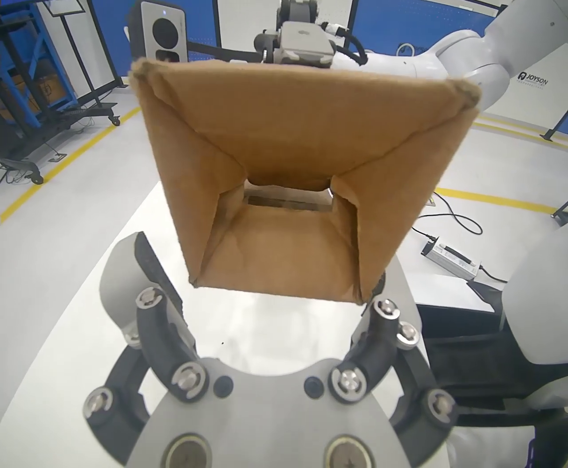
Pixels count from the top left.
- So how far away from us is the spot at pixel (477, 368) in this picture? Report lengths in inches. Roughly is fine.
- ~21 inches
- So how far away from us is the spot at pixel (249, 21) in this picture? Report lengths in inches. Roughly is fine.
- ~82 inches
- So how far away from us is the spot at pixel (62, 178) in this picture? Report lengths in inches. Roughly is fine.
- ~58 inches
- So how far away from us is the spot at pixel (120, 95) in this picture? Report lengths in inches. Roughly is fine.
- ~101 inches
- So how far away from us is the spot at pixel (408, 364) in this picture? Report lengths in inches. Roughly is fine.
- ~3 inches
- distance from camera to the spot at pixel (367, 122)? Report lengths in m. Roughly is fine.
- ~0.06 metres
